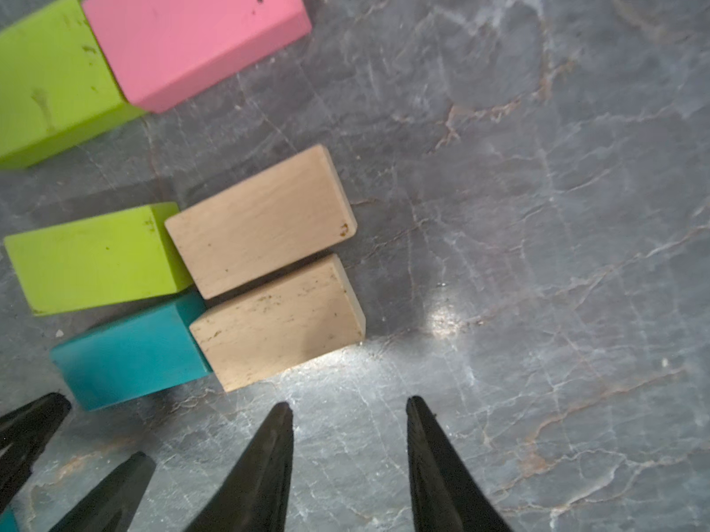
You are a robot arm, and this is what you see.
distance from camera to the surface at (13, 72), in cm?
8.9
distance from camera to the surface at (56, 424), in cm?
12.8
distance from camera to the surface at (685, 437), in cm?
12.6
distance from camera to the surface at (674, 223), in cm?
10.5
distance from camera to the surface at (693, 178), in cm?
10.1
